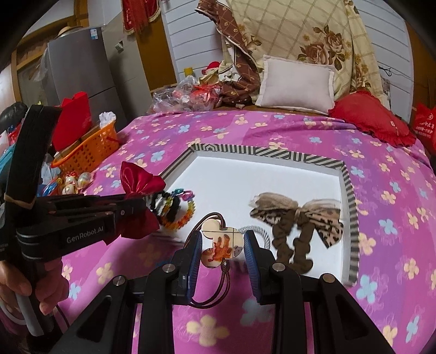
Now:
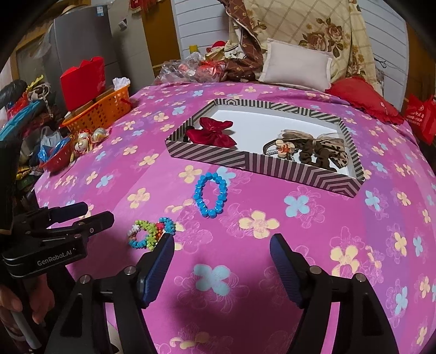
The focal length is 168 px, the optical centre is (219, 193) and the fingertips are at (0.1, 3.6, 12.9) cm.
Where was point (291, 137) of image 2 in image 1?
[267, 206]
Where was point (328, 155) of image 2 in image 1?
[314, 232]
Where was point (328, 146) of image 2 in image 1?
[316, 219]
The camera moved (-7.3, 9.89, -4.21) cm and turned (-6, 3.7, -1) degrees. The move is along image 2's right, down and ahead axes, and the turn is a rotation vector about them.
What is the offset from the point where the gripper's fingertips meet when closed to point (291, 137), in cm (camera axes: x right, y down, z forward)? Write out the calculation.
Same point in image 1: (267, 206)
Lens distortion: too large to triangulate
Depth ≈ 26.1 cm
Right of the camera ≈ 12.5 cm
Down from the camera ≈ -9.6 cm
Offset = (right, down, depth) − fingertips = (12.5, -9.6, 26.1) − (0.1, 3.6, 12.9) = (12.4, -13.2, 13.2) cm
Between the fingers? no
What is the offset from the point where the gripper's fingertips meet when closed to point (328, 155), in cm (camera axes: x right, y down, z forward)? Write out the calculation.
Same point in image 1: (314, 232)
Lens distortion: too large to triangulate
Depth ≈ 25.1 cm
Right of the camera ≈ 19.7 cm
Down from the camera ≈ -6.8 cm
Offset = (right, down, depth) − fingertips = (19.7, -6.8, 25.1) − (0.1, 3.6, 12.9) = (19.6, -10.4, 12.2) cm
Between the fingers? no
